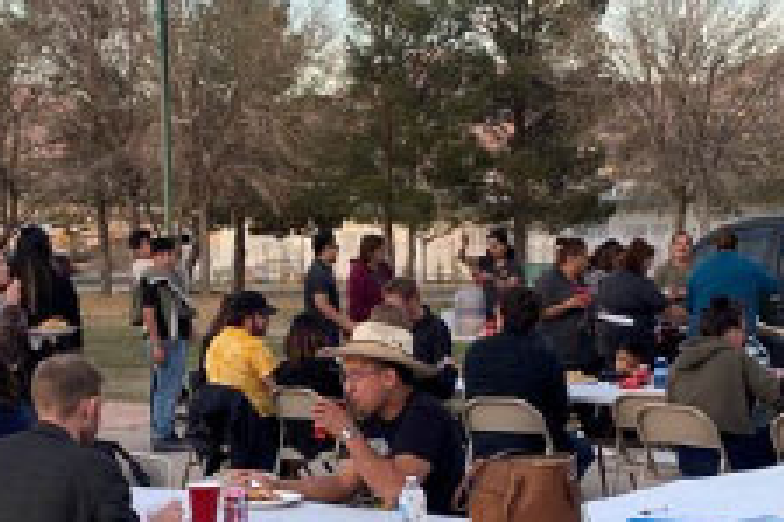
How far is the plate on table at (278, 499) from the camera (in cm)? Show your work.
Endpoints: (248, 500), (302, 500)
Real span ≈ 16.8 cm
Apparent span = 302 - 248 = 54 px
Focal length ≈ 1770 px
Distance = focal length * real span / apparent span = 1770 * 16.8 / 54 = 550.7 cm
